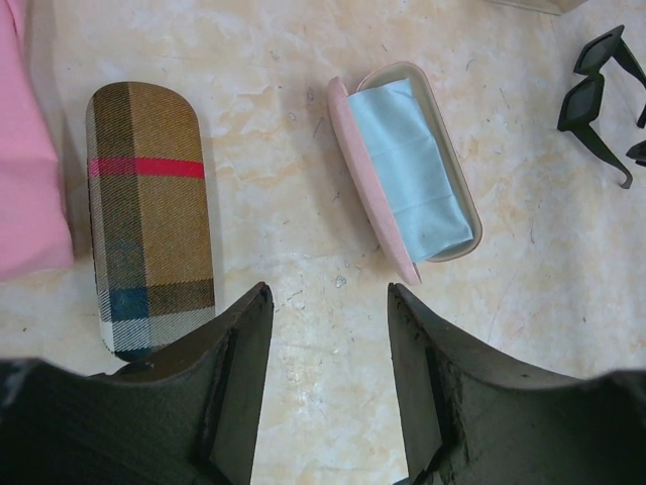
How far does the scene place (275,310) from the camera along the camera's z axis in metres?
0.278

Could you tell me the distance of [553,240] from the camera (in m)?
0.426

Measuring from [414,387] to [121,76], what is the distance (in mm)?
252

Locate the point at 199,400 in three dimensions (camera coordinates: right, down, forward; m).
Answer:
(-0.023, 0.028, 0.069)

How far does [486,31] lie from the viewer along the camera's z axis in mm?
405

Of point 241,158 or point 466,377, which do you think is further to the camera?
point 241,158

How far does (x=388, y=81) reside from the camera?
301 millimetres

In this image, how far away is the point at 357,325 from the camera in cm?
30.7

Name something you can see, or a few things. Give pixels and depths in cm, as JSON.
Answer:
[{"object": "light blue cloth", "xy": [415, 173], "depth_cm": 31.3}, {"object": "brown plaid case", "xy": [151, 217], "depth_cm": 21.0}]

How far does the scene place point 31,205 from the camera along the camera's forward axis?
7.69 inches

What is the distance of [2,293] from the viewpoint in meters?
0.209

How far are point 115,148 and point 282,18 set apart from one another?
17.1 cm

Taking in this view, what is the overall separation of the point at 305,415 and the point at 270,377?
4.0 centimetres

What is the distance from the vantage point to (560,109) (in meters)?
0.453

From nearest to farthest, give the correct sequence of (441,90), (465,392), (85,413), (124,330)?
(85,413) → (465,392) → (124,330) → (441,90)

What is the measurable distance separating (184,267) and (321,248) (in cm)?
11.0

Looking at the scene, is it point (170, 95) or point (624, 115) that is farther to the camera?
point (624, 115)

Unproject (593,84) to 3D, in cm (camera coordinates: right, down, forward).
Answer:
(28.9, -17.3, 42.5)
